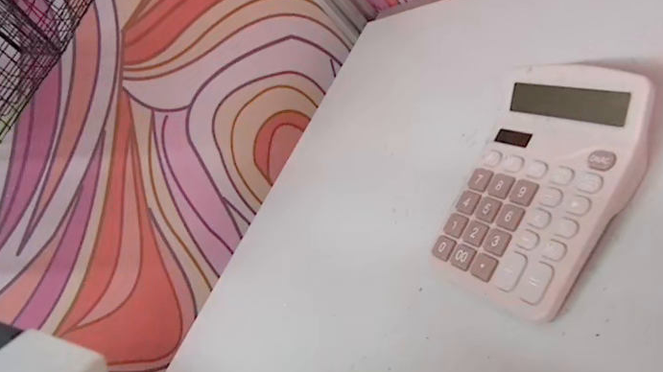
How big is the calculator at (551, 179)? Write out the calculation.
Real size ≈ 14.7 cm
Edges: (493, 300), (606, 68)
Size in the image = √((606 - 493)² + (300 - 68)²) = 258 px
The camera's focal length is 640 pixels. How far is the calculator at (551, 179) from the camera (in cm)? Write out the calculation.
Distance from the camera = focal length × real size / size in the image = 640 × 14.7 / 258 = 36.5 cm
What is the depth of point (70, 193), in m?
0.68
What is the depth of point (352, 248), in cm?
55.5
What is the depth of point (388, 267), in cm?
50.7
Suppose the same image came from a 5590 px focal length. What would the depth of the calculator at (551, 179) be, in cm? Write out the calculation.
Distance from the camera = focal length × real size / size in the image = 5590 × 14.7 / 258 = 318.5 cm
